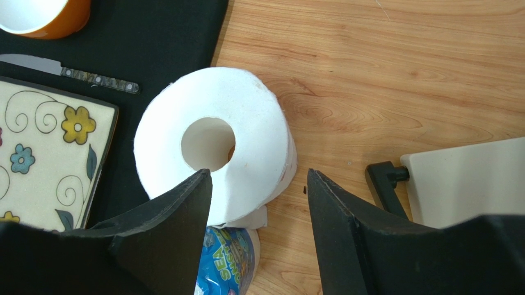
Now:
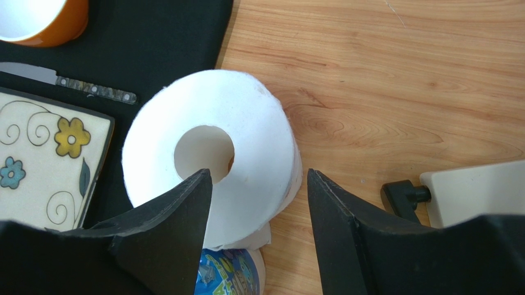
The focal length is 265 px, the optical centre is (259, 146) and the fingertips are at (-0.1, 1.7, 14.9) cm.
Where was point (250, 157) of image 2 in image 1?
[249, 146]
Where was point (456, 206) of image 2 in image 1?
[431, 184]
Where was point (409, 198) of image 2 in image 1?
[389, 178]
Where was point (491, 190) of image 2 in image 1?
[462, 169]
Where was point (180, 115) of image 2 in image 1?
[185, 108]
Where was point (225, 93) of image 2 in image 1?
[226, 88]
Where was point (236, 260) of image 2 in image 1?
[234, 232]
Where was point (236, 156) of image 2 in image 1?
[237, 144]
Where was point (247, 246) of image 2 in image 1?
[246, 225]
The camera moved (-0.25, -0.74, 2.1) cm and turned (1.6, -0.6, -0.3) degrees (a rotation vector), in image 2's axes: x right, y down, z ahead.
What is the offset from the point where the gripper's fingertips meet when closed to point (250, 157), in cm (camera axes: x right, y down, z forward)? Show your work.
In image 1: (249, 146)
Lens distortion: small
Corrected for the turn = (249, 146) rotated by (-1.6, 0.6, 0.3) degrees = (252, 153)
Parallax in y = 153 - 157 = -4 px, too small to triangulate
Depth by eye: about 15.3 cm
Right of the camera = (x - centre x) * depth / focal length = (250 - 259) * 15.3 / 265 = -0.5 cm
Down from the camera = (y - centre y) * depth / focal length = (157 - 146) * 15.3 / 265 = 0.6 cm
From the fingertips = (right, down, depth) - fingertips = (-0.5, 0.6, 15.3) - (-0.1, 1.7, 14.9) = (-0.4, -1.1, 0.4) cm
If I closed now, would that point be between the fingertips? maybe
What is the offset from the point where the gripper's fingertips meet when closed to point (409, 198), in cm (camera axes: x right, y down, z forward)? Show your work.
In image 1: (389, 178)
Lens distortion: small
Corrected for the turn = (389, 178) rotated by (-1.6, 0.6, 0.3) degrees = (393, 186)
Parallax in x = 393 - 409 = -16 px
Pixels from centre = 393 - 259 = 134 px
Depth = (focal length * move right - pixels from centre * move ahead) / parallax = (265 * (-0.25) - 134 * 2.1) / (-16) = (-66.25 - 281.4) / (-16) = -347.65 / (-16) = 21.7 cm
Right of the camera = (x - centre x) * depth / focal length = (409 - 259) * 21.7 / 265 = 12.3 cm
Down from the camera = (y - centre y) * depth / focal length = (198 - 146) * 21.7 / 265 = 4.3 cm
From the fingertips = (right, down, depth) - fingertips = (12.3, 4.3, 21.7) - (-0.1, 1.7, 14.9) = (12.4, 2.6, 6.8) cm
If I closed now, would that point be between the fingertips? no
